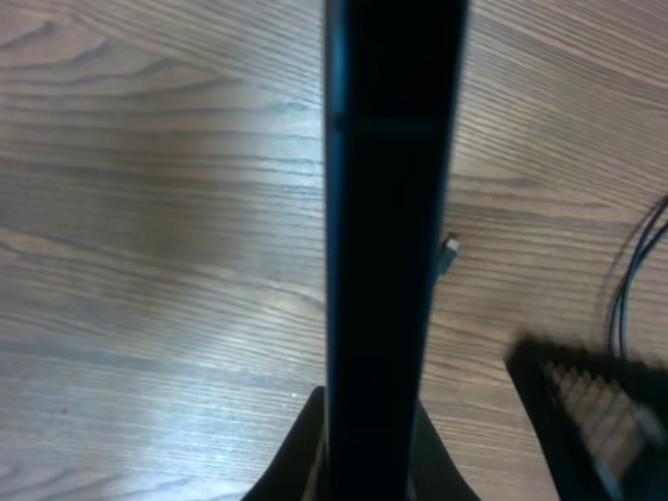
**I need the actual distance from the surface at (478, 333) to the surface at (528, 223), not the on-screen one.**
0.096 m

**Measured from the camera, is the surface at (478, 333) farther than the surface at (313, 418)? (yes/no)**
yes

**Tell me if the surface at (604, 416) is farther away than the surface at (476, 39). (yes/no)**
no

**Looking at this photo, what's the depth of the surface at (528, 223)?**
0.348 m

**Need depth of the surface at (643, 478) from the camera.**
0.129 m

**depth from camera for the surface at (320, 73)**
0.296 m

